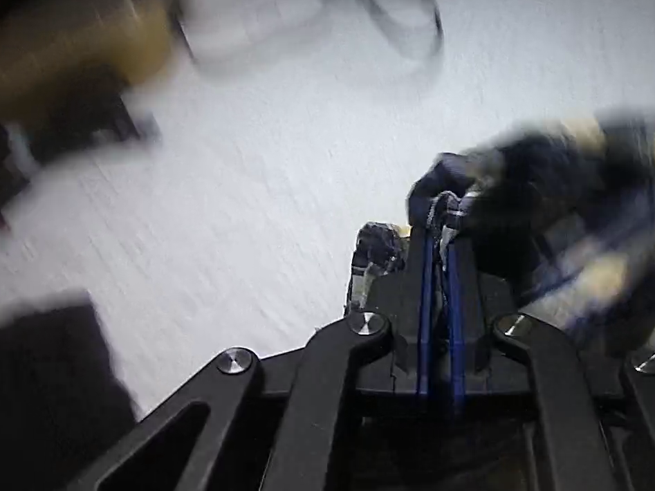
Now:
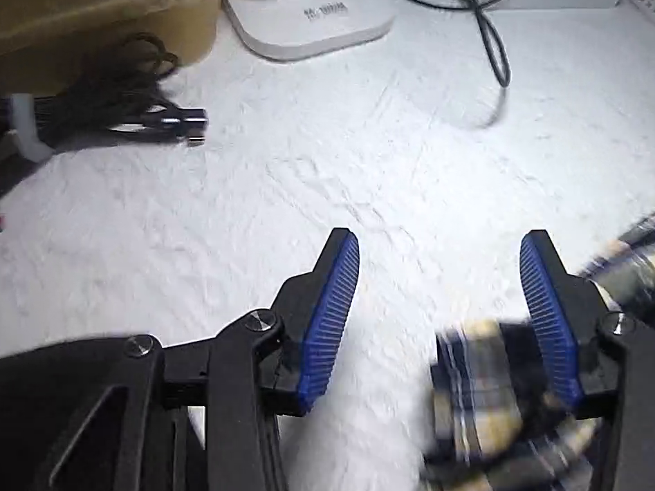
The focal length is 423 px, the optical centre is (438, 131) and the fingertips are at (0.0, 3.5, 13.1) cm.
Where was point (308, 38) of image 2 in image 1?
[241, 40]
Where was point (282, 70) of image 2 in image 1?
[224, 71]
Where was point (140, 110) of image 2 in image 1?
[104, 126]
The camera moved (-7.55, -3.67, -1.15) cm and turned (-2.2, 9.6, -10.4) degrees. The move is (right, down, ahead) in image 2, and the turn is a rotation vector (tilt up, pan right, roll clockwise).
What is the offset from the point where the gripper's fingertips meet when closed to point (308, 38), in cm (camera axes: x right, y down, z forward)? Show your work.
Match in image 1: (241, 40)
Lens distortion: too large to triangulate
Depth ≈ 22.3 cm
Right of the camera ≈ -7.2 cm
Down from the camera ≈ -5.2 cm
Offset = (right, down, depth) − fingertips = (-7.2, -5.2, 22.3) − (0.0, 3.5, 13.1) = (-7.2, -8.7, 9.2) cm
Between the fingers? no
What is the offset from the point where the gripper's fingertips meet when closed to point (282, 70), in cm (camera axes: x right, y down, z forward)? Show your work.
Match in image 1: (224, 71)
Lens distortion: too large to triangulate
Depth ≈ 21.6 cm
Right of the camera ≈ -8.5 cm
Down from the camera ≈ -3.3 cm
Offset = (right, down, depth) − fingertips = (-8.5, -3.3, 21.6) − (0.0, 3.5, 13.1) = (-8.5, -6.8, 8.5) cm
Between the fingers? no
